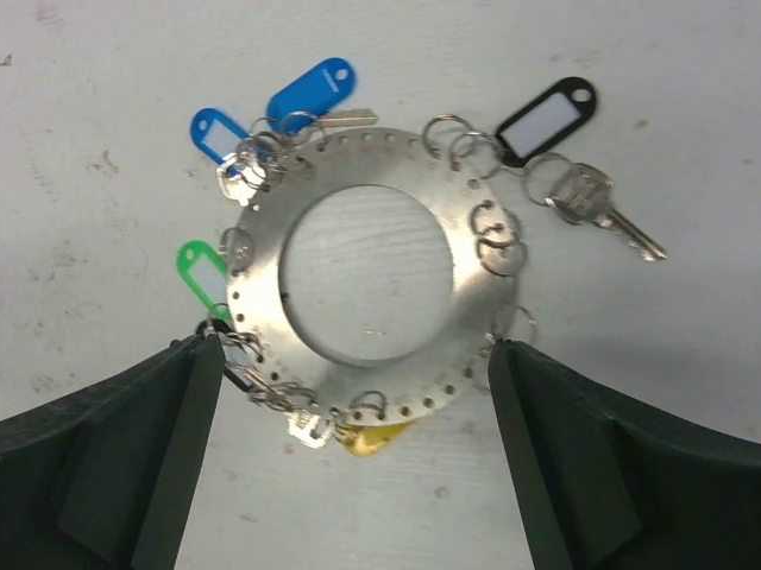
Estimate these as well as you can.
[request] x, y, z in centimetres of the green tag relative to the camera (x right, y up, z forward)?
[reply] (-8.5, 1.1, 27.1)
